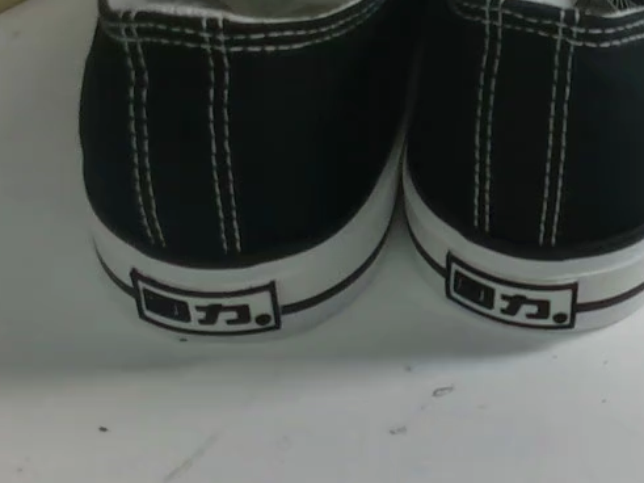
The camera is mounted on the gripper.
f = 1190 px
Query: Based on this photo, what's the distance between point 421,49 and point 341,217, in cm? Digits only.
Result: 3.9
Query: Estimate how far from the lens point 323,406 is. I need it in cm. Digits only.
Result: 25.8
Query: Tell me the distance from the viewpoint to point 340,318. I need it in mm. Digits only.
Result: 273
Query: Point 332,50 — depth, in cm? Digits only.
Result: 22.3
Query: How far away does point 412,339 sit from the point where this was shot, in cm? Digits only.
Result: 26.7
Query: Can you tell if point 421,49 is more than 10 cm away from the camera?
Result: yes
